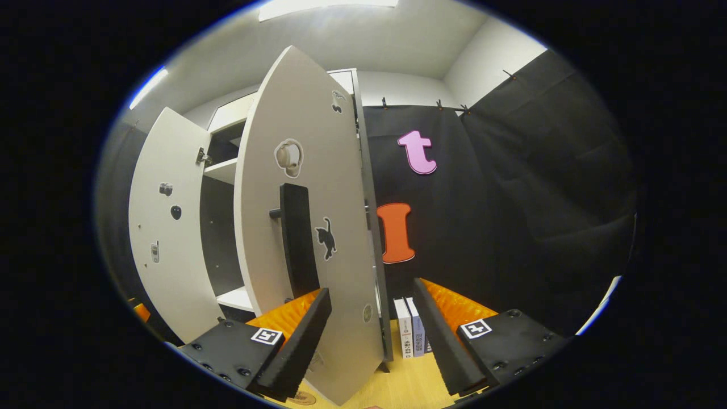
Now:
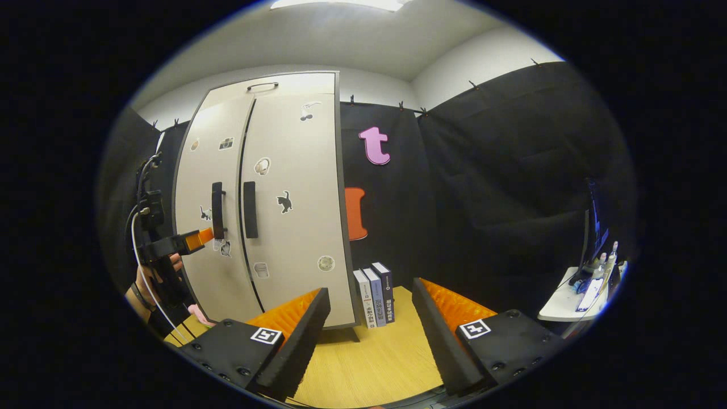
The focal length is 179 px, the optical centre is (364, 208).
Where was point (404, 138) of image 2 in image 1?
[449, 141]
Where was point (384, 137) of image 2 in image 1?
[427, 142]
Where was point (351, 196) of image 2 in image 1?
[394, 213]
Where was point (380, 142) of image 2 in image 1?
[423, 148]
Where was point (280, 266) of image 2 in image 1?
hidden
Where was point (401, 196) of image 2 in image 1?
[452, 209]
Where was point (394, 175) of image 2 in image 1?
[442, 185]
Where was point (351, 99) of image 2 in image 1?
[383, 102]
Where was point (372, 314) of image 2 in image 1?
[410, 347]
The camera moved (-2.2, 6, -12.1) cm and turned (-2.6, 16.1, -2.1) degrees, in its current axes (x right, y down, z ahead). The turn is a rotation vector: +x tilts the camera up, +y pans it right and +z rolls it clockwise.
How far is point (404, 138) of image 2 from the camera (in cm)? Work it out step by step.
Same point in image 1: (449, 141)
Lens distortion: too large to triangulate
Depth ≈ 112.1 cm
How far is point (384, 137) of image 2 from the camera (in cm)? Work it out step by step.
Same point in image 1: (427, 142)
Lens distortion: too large to triangulate
Depth ≈ 107.2 cm
